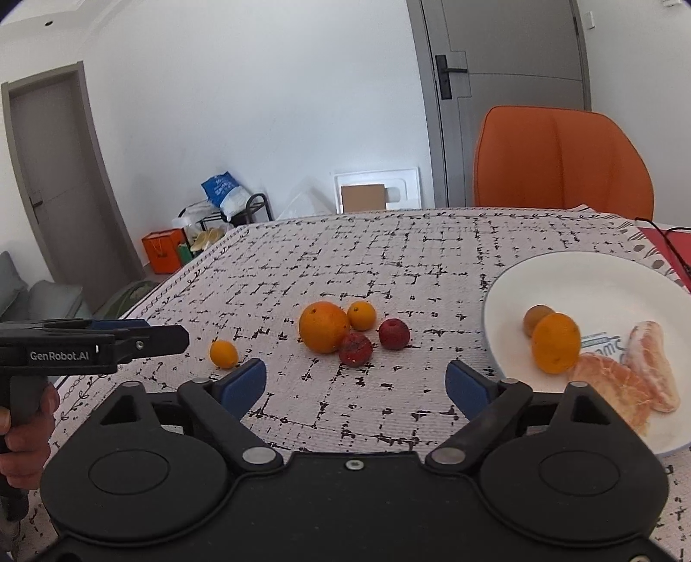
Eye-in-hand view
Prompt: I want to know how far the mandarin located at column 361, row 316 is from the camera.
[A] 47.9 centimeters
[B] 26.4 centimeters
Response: [B] 26.4 centimeters

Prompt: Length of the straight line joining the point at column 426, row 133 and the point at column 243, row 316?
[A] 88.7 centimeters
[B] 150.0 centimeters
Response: [B] 150.0 centimeters

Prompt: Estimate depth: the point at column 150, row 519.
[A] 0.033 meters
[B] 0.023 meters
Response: [A] 0.033 meters

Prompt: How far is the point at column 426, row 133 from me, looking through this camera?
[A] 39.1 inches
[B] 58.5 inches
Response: [B] 58.5 inches

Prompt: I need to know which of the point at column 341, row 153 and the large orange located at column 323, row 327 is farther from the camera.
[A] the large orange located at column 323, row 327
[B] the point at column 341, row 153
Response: [B] the point at column 341, row 153

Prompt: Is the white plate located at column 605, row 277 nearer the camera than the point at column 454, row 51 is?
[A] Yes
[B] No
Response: [A] Yes

